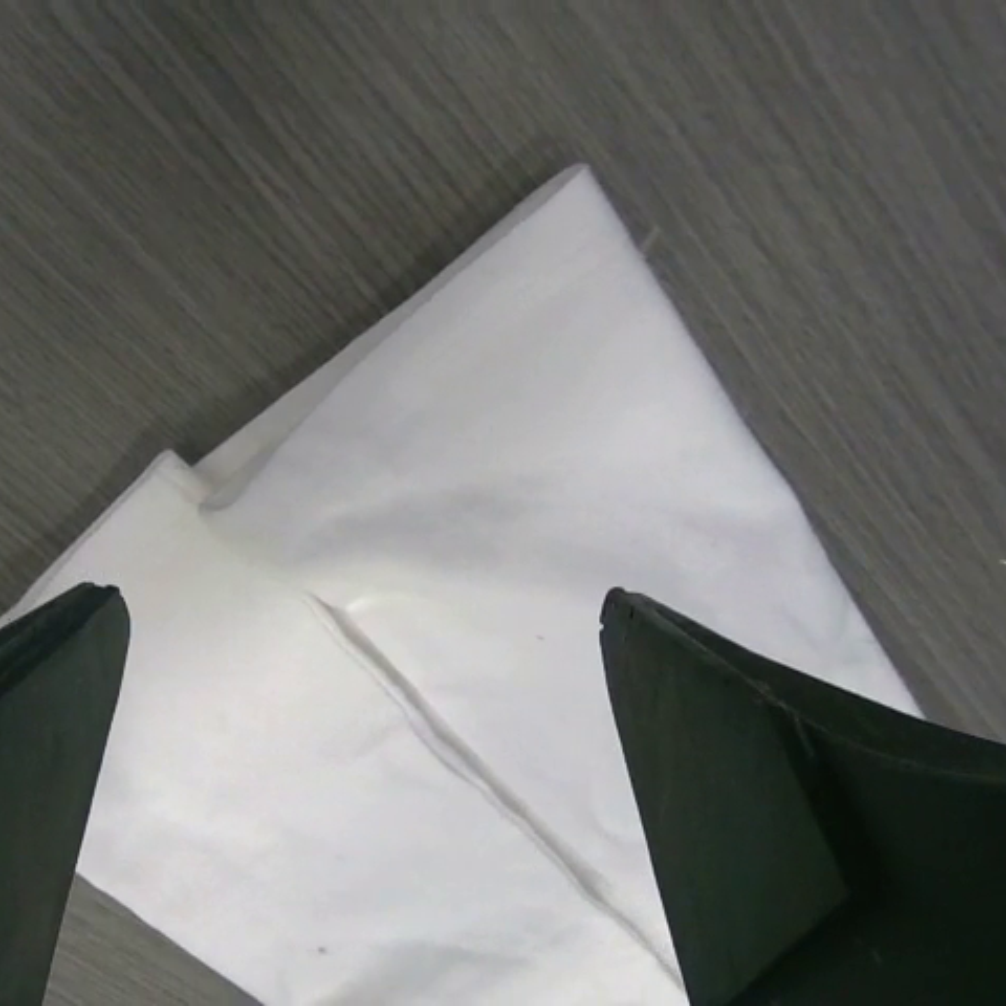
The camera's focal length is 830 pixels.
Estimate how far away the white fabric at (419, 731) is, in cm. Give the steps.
Actual size ~ 24.3 cm
Endpoints: (152, 921), (778, 477)
Apparent size = sqrt((778 - 152)**2 + (921 - 477)**2) = 767 px
Depth = focal length * actual size / apparent size = 830 * 24.3 / 767 = 26.3 cm
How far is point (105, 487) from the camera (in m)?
0.223
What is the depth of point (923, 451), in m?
0.262
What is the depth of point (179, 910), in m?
0.267
